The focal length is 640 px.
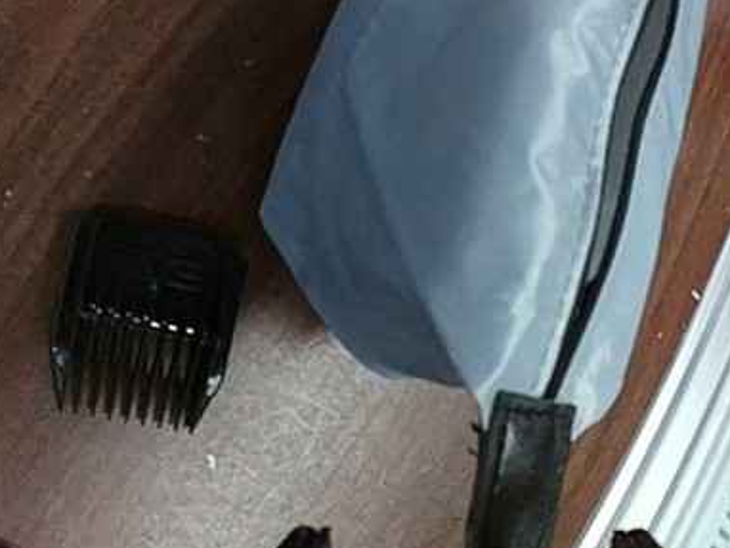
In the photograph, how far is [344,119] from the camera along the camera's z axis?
0.465ft

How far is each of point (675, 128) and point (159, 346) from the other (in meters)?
0.14

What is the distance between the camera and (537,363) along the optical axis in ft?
0.34

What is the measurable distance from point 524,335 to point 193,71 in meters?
0.12

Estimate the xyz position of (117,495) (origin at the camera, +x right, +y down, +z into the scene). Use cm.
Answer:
(-7.2, 6.3, 16.9)

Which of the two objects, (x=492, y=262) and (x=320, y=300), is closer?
(x=492, y=262)

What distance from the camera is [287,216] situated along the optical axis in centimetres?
16.8

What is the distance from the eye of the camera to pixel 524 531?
0.341 feet

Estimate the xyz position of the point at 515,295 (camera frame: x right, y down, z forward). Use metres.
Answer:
(0.025, 0.004, 0.104)

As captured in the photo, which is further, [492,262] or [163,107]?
[163,107]

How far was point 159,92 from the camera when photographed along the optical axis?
0.17 meters

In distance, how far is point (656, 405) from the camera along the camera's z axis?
268 millimetres

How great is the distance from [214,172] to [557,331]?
11.2 centimetres

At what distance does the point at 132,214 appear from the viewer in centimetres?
17.0

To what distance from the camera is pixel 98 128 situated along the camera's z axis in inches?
6.49

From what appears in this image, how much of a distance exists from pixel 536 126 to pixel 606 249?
0.088 feet

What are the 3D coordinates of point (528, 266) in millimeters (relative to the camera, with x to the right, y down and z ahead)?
(27, -1, 104)

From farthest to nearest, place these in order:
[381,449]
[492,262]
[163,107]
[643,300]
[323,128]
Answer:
[381,449], [163,107], [323,128], [643,300], [492,262]

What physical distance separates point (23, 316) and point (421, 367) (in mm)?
107

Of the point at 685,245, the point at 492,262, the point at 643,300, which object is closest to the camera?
the point at 492,262

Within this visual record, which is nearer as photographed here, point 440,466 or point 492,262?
point 492,262

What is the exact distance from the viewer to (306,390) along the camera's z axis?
195 mm

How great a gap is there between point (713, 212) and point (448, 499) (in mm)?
194
